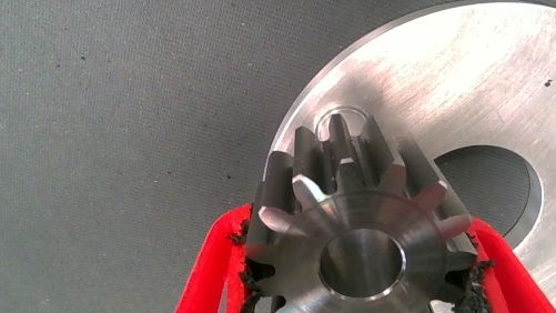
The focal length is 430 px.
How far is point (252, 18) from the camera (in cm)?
12.1
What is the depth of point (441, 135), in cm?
13.2
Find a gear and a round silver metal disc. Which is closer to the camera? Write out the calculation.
Gear: pixel (362, 252), depth ≈ 7.6 cm
Round silver metal disc: pixel (529, 80), depth ≈ 12.7 cm
Comparison: 7.6 < 12.7
Closer: gear
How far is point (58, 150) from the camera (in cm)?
13.1
